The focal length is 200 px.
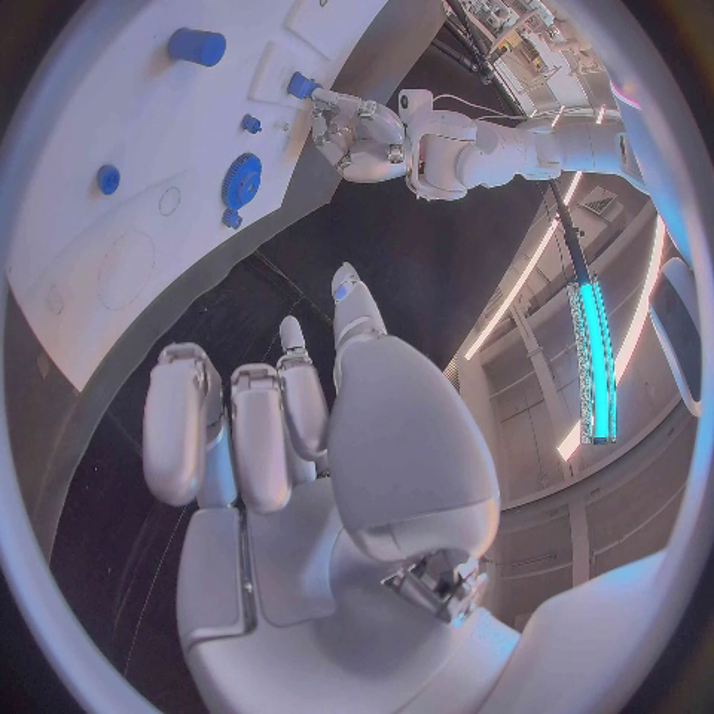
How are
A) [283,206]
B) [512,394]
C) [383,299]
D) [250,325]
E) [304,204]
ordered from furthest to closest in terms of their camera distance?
[512,394]
[383,299]
[250,325]
[304,204]
[283,206]

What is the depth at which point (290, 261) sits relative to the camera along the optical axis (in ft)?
3.321

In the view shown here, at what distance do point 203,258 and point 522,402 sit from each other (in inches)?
126.49

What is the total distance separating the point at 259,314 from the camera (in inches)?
36.83

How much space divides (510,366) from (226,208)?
3.090 meters

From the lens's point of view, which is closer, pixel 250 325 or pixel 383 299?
pixel 250 325

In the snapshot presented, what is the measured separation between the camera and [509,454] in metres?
2.067

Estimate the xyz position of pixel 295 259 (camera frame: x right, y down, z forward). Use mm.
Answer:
(-292, -420, 1011)

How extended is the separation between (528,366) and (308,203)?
2.934 m

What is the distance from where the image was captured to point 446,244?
97.9 cm

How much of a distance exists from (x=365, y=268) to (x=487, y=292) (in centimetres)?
81.2

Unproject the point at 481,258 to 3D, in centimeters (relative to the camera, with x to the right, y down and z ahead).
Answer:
(79.7, -48.0, 100.6)

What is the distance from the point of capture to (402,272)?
1050 millimetres

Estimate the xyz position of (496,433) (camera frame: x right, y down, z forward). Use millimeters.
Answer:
(1929, 810, 2154)

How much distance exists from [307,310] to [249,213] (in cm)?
84.7

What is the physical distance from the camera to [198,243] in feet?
0.641

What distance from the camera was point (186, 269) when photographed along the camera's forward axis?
0.199 meters

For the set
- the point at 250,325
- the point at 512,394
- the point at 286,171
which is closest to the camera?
the point at 286,171

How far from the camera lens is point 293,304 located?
1066 mm

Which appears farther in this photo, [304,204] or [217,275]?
[304,204]

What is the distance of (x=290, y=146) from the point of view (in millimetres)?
246

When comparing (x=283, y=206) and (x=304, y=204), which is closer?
(x=283, y=206)

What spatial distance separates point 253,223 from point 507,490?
3.158 meters
